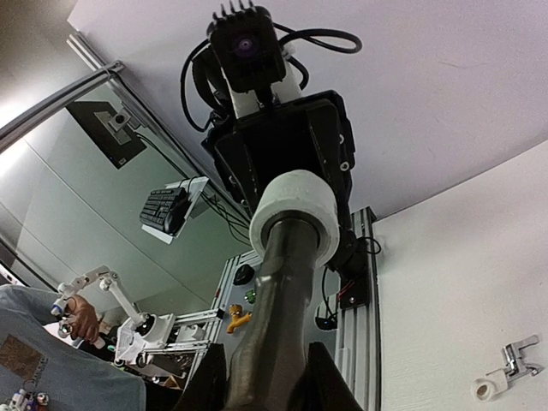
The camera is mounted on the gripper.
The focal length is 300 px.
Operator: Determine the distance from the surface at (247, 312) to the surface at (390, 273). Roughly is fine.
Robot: 40 centimeters
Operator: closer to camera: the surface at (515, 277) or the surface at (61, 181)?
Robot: The surface at (515, 277)
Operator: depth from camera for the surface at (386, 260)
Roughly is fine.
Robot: 65 centimeters
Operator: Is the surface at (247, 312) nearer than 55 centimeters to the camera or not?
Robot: No
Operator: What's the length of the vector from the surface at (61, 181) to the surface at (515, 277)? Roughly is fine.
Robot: 209 centimeters
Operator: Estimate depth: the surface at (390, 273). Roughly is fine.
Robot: 62 centimeters
